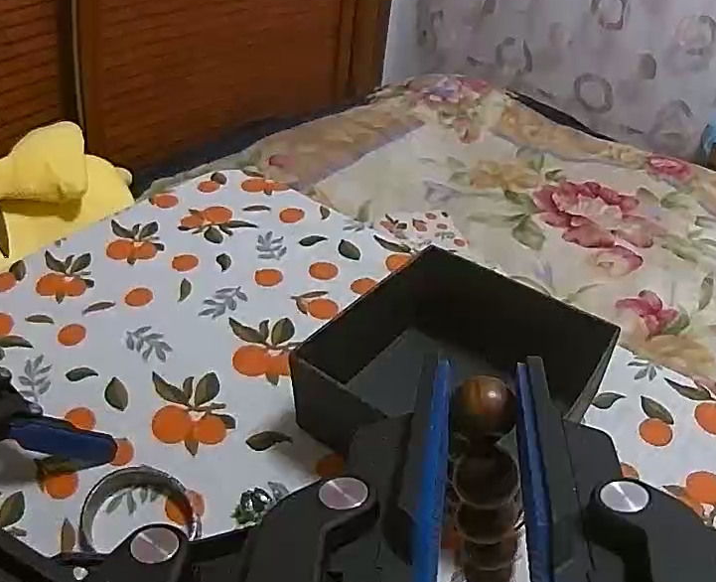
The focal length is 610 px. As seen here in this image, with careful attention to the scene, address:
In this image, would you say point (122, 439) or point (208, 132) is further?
point (208, 132)

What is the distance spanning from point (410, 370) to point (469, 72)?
7.008ft

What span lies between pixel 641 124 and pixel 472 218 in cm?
126.3

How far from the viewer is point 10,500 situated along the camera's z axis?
27.8cm

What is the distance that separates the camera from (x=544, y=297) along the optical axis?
1.109ft

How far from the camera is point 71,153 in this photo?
2.339ft

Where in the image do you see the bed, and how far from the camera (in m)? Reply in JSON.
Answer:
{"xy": [586, 192], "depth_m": 1.195}

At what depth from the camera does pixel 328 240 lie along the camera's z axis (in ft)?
1.564

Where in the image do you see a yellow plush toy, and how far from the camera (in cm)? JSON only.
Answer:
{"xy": [0, 192], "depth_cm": 65.0}

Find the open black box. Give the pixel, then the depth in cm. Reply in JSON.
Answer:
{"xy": [457, 331], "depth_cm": 38.3}

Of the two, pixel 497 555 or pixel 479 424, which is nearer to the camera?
pixel 479 424

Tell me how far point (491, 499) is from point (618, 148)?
1428mm

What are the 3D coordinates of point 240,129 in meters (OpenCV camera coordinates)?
(-0.236, -0.307, 1.156)

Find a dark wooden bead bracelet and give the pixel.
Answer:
(487, 490)

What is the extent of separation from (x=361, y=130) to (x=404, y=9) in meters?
1.326

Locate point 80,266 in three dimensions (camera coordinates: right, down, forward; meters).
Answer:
(-0.215, -0.013, 0.438)

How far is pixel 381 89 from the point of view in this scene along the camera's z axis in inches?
59.29

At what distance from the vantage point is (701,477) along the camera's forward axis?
0.296m

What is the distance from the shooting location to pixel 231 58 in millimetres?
1142

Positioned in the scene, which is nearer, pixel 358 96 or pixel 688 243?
pixel 688 243

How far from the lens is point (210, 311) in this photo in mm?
407
